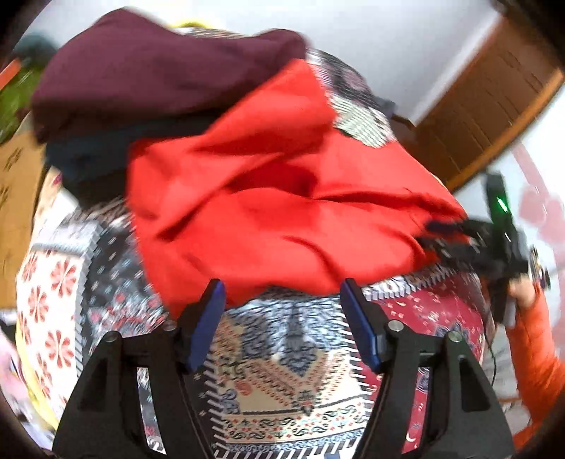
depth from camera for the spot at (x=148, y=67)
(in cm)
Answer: 10.7
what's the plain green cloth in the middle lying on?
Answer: The cloth in the middle is red, not green, and it's lying on a patterned patchwork cover.
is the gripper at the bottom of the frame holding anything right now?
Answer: No, its two black fingers are open with nothing gripped between them.
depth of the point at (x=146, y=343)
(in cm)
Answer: 6.2
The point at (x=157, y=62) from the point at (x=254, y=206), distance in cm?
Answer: 16.6
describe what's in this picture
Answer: A rumpled red cloth lies on a patterned patchwork cover beside dark folded fabric, with an open black gripper in front and a person's hand holding another black device at the right.
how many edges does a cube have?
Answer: 12 edges
